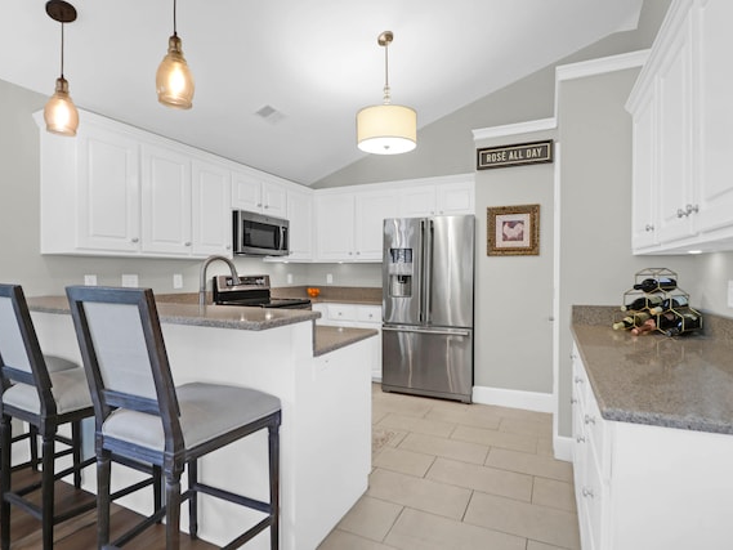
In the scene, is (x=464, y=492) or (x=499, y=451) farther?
(x=499, y=451)

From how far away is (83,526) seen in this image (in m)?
2.01

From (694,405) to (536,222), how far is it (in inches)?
109

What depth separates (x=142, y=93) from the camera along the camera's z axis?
9.57 ft

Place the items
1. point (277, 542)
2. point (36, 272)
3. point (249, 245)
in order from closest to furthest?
point (277, 542) < point (36, 272) < point (249, 245)

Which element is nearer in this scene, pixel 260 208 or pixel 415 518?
pixel 415 518

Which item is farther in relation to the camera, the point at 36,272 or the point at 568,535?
the point at 36,272

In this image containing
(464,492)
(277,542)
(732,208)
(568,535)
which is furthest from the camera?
(464,492)

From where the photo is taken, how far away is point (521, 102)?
13.5ft

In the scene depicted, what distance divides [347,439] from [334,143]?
11.2ft

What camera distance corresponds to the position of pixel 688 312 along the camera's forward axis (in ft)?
6.28

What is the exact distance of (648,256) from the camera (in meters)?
2.25

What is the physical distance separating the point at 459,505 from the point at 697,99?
6.94 ft

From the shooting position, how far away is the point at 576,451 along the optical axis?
2010mm

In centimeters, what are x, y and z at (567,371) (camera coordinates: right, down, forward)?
(134, 64, 255)

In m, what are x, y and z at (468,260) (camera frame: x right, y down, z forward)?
(0.98, -0.14, 3.71)

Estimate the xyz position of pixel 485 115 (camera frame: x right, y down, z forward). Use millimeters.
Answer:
(1325, -1779, 4318)

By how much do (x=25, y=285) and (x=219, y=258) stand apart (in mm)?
1693

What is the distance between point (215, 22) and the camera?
259 cm

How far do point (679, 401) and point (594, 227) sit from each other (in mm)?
1677

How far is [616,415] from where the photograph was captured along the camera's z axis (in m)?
0.92

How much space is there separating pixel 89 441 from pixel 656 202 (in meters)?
3.20

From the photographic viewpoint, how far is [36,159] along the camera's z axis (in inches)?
107
